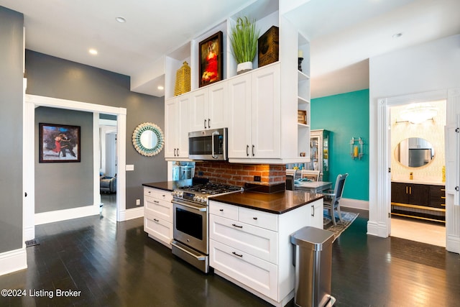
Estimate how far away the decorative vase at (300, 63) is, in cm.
279.3
